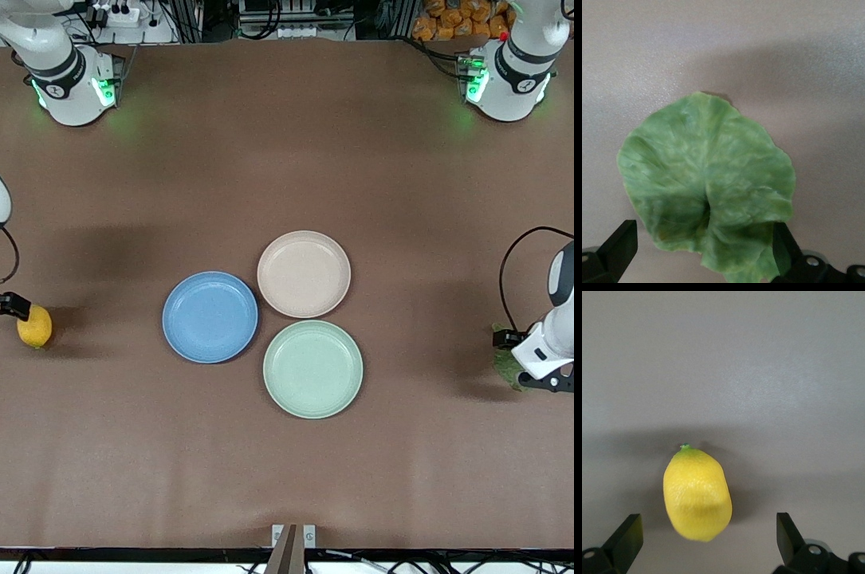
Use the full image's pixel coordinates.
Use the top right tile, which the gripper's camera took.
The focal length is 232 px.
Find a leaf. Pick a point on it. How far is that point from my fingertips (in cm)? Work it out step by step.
Where the fingertips would meet: at (705, 233), depth: about 16.4 cm
Leaf: at (707, 191), depth: about 14.4 cm
Forward = object depth - fingertip depth = 14.4 - 16.4 = -2.0 cm
Right of the fingertips: about 0.2 cm
Down from the fingertips: about -3.4 cm
Distance = sqrt(forward^2 + right^2 + down^2) = sqrt((-2.0)^2 + 0.2^2 + (-3.4)^2) = 3.9 cm
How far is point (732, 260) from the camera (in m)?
0.143
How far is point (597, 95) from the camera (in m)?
0.143
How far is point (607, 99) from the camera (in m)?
0.143
